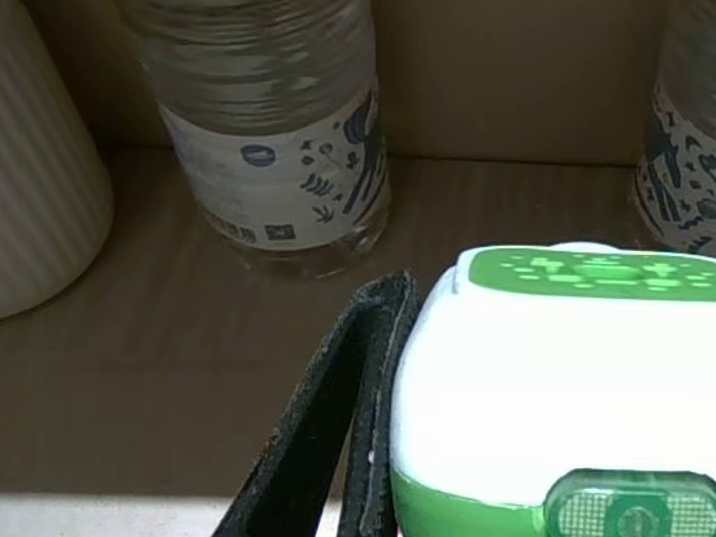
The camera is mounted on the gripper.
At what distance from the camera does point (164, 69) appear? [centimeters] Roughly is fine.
26
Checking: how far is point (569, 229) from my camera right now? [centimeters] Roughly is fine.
34
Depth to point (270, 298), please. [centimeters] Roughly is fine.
34
